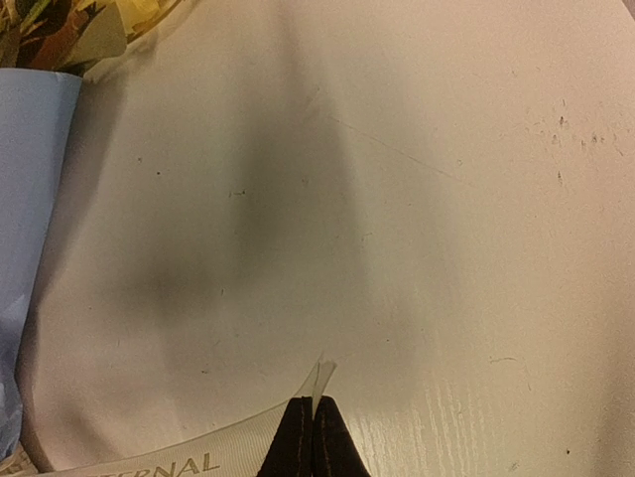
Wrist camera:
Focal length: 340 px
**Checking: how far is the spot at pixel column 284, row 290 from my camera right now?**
about 13.8 cm

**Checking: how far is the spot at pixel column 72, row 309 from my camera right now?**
about 13.9 cm

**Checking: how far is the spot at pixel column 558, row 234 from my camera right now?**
about 13.8 cm

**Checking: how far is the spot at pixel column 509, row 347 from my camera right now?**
about 13.4 cm

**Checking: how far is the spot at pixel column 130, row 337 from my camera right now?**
about 13.7 cm

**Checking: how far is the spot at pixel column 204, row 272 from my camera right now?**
about 14.0 cm

